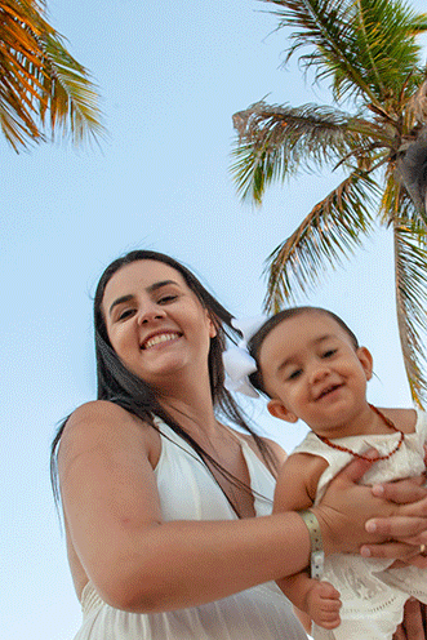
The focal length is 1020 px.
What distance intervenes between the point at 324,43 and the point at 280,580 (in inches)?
496

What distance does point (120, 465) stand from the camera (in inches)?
110

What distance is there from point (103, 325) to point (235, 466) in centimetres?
70

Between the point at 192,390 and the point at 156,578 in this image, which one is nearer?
the point at 156,578

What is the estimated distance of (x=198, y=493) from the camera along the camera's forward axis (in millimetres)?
2979

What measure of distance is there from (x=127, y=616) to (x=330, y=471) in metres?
0.72

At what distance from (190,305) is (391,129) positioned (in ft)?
37.8

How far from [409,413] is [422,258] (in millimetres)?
11297

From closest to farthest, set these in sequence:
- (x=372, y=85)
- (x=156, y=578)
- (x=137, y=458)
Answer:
(x=156, y=578) → (x=137, y=458) → (x=372, y=85)

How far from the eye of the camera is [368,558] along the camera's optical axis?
2992mm

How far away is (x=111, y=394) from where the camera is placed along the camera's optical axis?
347 cm

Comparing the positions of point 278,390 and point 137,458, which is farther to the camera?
point 278,390

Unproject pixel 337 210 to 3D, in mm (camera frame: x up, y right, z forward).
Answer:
(1616, 1836, 15087)

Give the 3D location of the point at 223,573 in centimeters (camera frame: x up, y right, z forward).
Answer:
(-62, 3, 250)

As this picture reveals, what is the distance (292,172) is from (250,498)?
11970mm

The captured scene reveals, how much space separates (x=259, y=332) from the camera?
139 inches

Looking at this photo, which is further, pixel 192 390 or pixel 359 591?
pixel 192 390

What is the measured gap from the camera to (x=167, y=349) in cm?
346

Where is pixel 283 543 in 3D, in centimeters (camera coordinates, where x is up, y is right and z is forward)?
(-58, 18, 265)

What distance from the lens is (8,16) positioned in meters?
10.0

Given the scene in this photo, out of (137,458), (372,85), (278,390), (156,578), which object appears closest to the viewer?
(156,578)

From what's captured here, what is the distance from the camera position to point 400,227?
14370 mm

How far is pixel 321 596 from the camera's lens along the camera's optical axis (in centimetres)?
271
